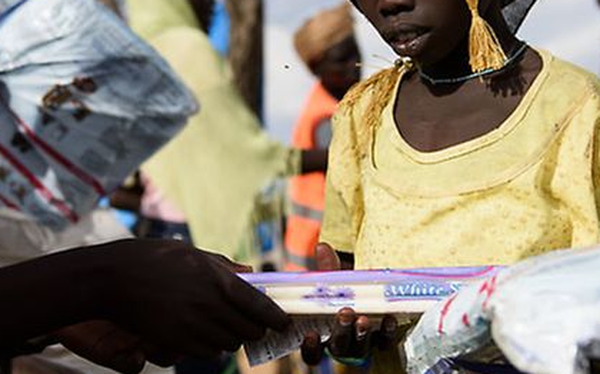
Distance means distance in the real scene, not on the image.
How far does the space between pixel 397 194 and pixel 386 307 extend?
55cm

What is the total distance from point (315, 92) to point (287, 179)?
0.66m

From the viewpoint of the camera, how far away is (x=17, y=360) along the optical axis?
2824mm

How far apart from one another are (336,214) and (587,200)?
0.54 metres

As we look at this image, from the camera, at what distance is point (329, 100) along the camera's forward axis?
629 cm

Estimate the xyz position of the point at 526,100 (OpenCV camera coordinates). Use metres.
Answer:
(0.38, -0.14, 2.22)

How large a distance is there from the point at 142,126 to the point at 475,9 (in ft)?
4.13

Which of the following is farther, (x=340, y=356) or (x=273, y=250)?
(x=273, y=250)

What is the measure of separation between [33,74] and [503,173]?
138 centimetres

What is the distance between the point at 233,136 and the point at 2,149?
2.57m

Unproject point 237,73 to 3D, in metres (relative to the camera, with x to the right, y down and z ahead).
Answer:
(-0.35, -0.65, 7.55)

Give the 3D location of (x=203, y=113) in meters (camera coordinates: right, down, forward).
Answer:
(-0.41, -0.31, 5.58)

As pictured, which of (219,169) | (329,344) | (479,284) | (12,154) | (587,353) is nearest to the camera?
(587,353)

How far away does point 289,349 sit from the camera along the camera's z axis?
185 centimetres

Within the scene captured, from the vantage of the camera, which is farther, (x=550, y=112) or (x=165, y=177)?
(x=165, y=177)

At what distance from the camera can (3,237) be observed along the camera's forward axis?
3079 millimetres

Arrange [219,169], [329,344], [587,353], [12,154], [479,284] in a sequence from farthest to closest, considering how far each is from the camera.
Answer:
[219,169], [12,154], [329,344], [479,284], [587,353]

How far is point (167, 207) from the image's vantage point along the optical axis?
19.1 feet

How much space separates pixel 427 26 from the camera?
2253 mm

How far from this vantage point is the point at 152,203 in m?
5.92

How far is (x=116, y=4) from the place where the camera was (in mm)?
7994

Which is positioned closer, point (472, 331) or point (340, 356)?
point (472, 331)

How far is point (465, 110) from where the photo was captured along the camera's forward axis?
7.57ft
